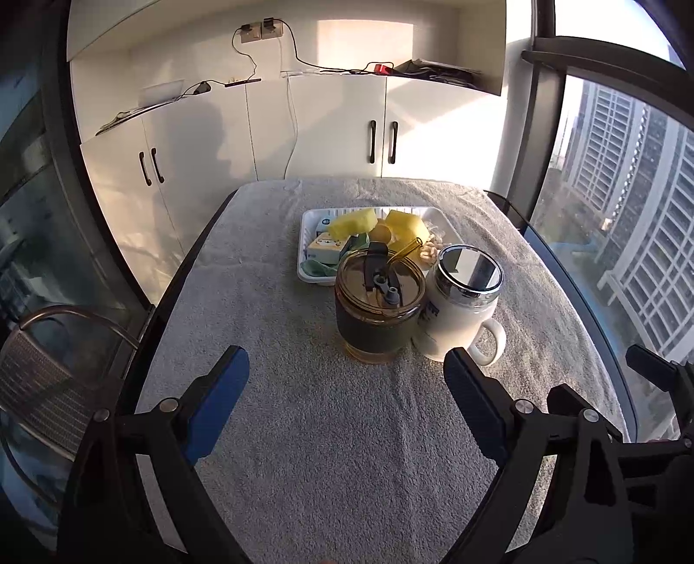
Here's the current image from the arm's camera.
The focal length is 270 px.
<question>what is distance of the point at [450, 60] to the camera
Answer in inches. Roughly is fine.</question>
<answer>Estimated at 30 inches.</answer>
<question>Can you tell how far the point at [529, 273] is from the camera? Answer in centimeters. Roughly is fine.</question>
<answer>The depth is 41 centimeters.</answer>
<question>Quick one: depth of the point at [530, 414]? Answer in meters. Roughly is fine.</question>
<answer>0.06 meters, roughly.</answer>
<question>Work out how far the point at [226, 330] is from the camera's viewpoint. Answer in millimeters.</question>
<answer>Its depth is about 328 millimeters.</answer>
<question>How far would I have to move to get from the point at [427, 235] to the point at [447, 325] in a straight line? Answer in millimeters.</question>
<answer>Roughly 203 millimeters.</answer>
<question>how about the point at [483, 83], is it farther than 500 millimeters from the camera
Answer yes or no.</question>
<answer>yes</answer>
